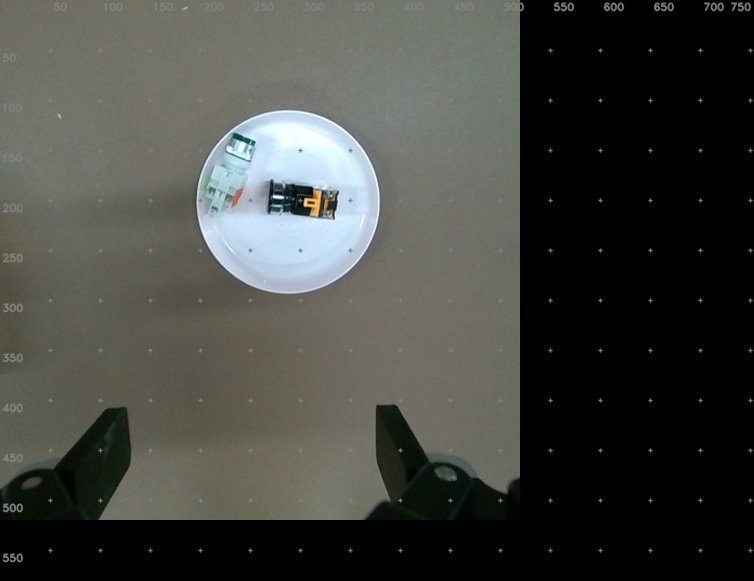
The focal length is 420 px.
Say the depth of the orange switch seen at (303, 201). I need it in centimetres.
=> I'd estimate 39.9 centimetres.
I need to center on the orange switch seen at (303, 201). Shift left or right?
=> Easy: right.
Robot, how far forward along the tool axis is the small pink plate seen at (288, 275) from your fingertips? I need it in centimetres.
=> 29.2 centimetres or so.
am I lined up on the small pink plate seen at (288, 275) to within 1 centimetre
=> no
